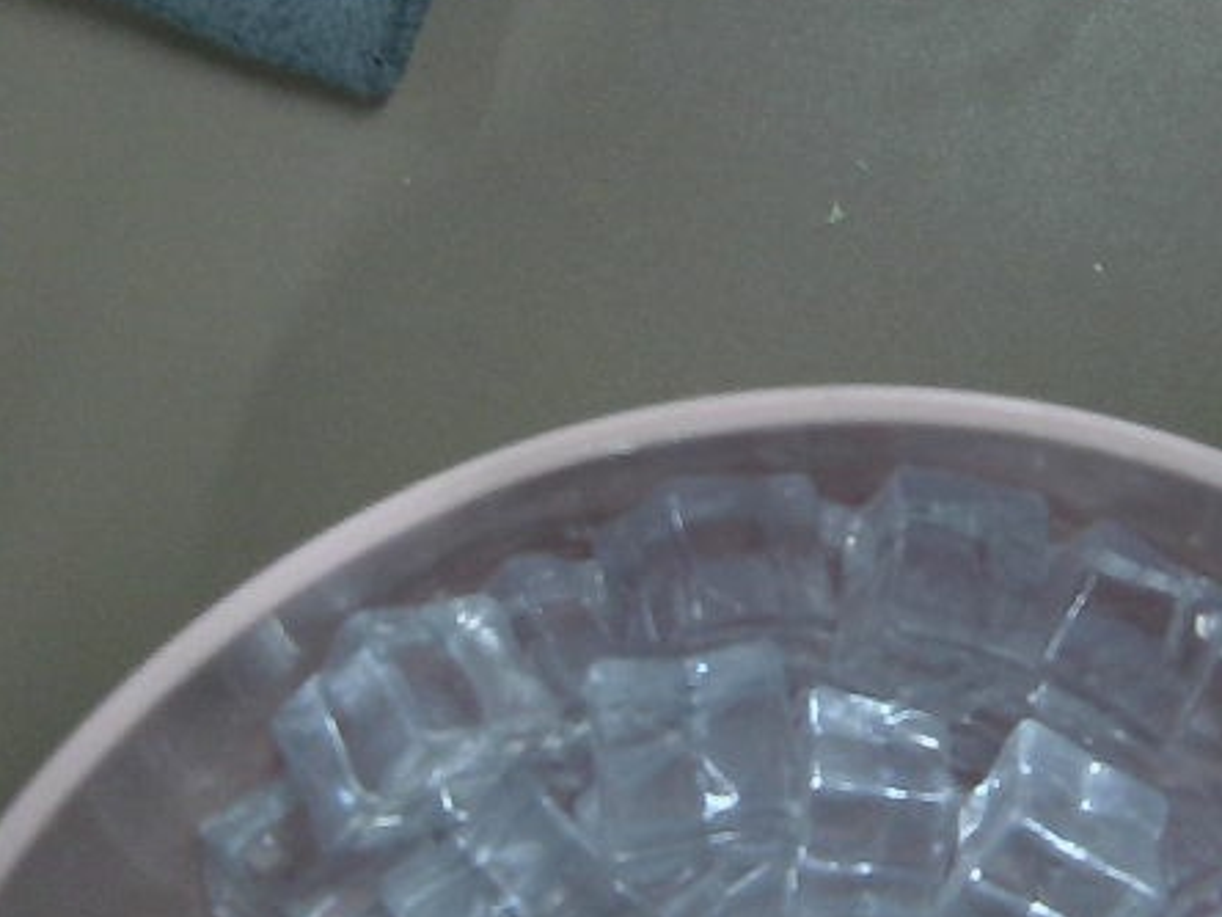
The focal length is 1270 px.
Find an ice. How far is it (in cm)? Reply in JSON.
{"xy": [1055, 885], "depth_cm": 16.0}
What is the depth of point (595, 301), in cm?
21.9
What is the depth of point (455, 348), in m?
0.22
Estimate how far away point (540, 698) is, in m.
0.16
